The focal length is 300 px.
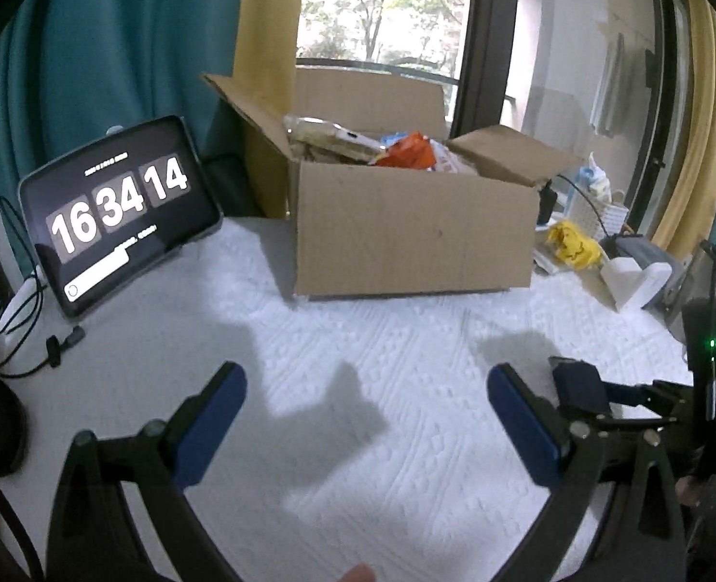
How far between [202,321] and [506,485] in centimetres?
28.1

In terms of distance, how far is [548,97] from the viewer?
1.646 ft

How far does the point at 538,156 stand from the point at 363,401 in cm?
38.5

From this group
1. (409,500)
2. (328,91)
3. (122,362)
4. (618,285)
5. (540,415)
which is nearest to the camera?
(540,415)

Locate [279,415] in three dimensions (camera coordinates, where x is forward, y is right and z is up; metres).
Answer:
(0.188, -0.055, -0.087)

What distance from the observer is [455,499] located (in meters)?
0.148

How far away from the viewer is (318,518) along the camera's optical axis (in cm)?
13.5

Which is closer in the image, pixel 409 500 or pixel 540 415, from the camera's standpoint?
pixel 540 415

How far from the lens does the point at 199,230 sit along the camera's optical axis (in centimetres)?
33.6

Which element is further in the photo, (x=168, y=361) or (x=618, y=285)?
(x=618, y=285)

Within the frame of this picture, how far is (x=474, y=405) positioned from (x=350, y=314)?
0.456 ft

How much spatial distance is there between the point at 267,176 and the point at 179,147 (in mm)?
142

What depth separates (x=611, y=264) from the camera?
0.317 meters

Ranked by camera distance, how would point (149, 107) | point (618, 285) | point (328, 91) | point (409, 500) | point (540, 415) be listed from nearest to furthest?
point (540, 415), point (409, 500), point (149, 107), point (618, 285), point (328, 91)

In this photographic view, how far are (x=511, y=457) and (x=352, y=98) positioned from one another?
49.8cm

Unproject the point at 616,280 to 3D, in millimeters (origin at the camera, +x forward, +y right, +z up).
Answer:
(306, 375, 13)

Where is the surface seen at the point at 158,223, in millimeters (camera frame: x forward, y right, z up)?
(290, -241, 80)

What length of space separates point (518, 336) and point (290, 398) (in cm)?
23.0

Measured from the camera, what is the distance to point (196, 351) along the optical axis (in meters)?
0.217

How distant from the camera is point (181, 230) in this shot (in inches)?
12.44

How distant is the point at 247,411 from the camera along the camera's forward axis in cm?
18.6

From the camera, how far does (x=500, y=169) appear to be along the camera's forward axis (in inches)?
13.48
